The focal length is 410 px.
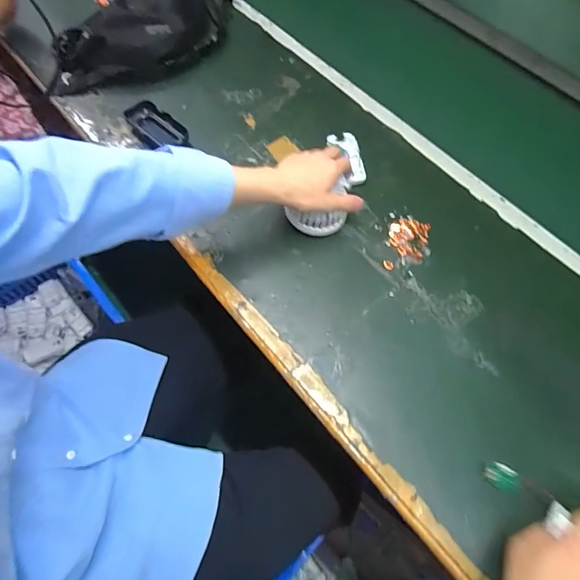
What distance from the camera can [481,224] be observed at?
0.60m

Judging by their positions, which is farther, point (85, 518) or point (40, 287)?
point (40, 287)

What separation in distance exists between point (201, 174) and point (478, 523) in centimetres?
53.7

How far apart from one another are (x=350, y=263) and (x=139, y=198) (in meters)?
0.29

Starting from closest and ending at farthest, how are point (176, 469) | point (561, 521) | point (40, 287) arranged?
point (561, 521) < point (176, 469) < point (40, 287)

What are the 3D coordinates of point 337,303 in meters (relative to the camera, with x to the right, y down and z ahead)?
(0.063, 0.016, 0.546)

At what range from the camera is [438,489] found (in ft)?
1.89

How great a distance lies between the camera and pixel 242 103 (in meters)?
0.68

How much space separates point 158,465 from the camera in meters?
0.55

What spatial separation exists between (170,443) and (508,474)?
414mm

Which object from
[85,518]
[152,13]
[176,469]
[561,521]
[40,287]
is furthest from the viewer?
[40,287]

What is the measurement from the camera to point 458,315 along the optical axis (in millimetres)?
545

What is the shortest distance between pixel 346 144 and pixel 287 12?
0.74m

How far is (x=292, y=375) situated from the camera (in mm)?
507

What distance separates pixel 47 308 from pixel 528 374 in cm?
114.1

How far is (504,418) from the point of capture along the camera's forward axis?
56.7 centimetres

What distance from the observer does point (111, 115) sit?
0.66 meters

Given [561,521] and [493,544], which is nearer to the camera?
[561,521]

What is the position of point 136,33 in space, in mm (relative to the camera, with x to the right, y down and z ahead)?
(-253, -426, 659)

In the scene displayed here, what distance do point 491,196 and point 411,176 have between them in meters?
0.13

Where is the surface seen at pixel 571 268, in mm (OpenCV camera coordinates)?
(403, -33, 576)

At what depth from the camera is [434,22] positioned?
899mm

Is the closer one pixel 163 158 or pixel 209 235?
pixel 163 158
